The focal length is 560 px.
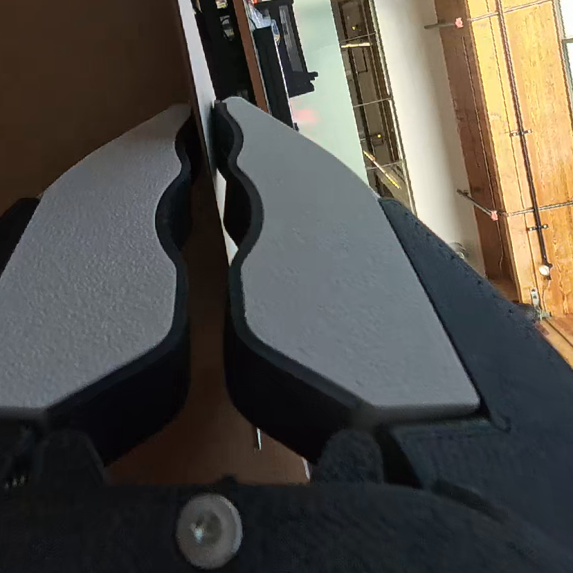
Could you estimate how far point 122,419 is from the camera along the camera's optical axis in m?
0.074

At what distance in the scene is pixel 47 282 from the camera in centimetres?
7.8

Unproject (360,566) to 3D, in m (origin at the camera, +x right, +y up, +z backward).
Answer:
(0.005, -0.022, -0.057)

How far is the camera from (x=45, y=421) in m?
0.065

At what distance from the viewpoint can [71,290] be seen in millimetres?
77

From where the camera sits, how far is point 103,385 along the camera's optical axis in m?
0.069

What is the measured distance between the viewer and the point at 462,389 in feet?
0.245

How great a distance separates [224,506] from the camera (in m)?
0.059

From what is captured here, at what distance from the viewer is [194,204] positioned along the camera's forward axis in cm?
13.8

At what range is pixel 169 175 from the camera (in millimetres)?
97
